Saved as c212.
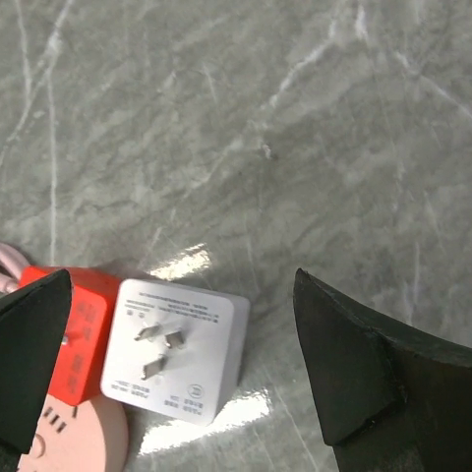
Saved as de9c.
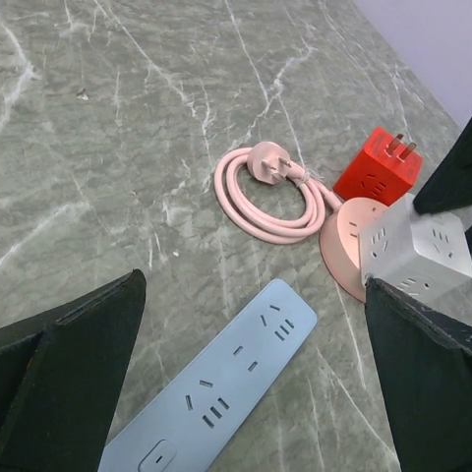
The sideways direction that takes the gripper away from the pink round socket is left.
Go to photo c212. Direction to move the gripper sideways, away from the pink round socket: right.
